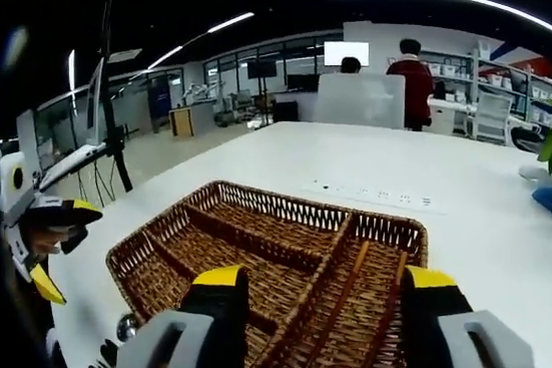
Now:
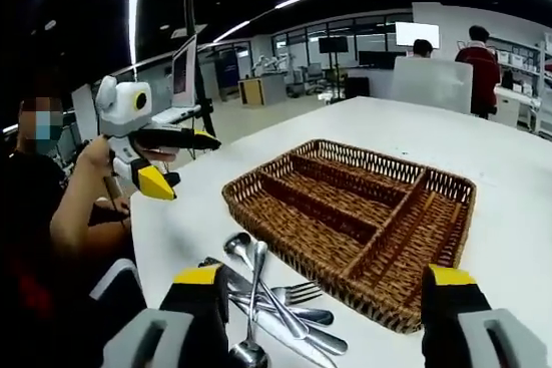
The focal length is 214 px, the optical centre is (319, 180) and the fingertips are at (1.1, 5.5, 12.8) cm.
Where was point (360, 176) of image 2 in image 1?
[263, 233]
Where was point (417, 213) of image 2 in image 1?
[344, 277]
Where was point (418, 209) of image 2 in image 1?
[346, 270]
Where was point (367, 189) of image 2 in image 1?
[271, 251]
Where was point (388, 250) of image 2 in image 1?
[304, 342]
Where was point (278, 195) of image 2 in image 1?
[168, 260]
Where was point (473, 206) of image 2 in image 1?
[425, 250]
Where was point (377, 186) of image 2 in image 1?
[282, 249]
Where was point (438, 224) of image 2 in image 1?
[376, 289]
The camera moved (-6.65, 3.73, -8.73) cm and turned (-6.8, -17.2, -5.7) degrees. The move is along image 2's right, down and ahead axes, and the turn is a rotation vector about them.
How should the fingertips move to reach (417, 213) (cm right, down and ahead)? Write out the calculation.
Same point in image 1: (344, 277)
Lens distortion: too large to triangulate
Depth ≈ 30.3 cm
Right of the camera ≈ 15.2 cm
Down from the camera ≈ 5.0 cm
From the fingertips = (right, down, depth) − fingertips = (15.2, 5.0, 30.3) − (1.1, 5.5, 12.8) = (14.1, -0.5, 17.5) cm
Would closing now pinch that exact spot? no
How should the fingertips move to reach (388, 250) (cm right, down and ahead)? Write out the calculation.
Same point in image 1: (304, 342)
Lens distortion: too large to triangulate
Depth ≈ 25.2 cm
Right of the camera ≈ 8.8 cm
Down from the camera ≈ 8.8 cm
From the fingertips = (right, down, depth) − fingertips = (8.8, 8.8, 25.2) − (1.1, 5.5, 12.8) = (7.7, 3.3, 12.4) cm
Would closing now pinch that exact spot? no
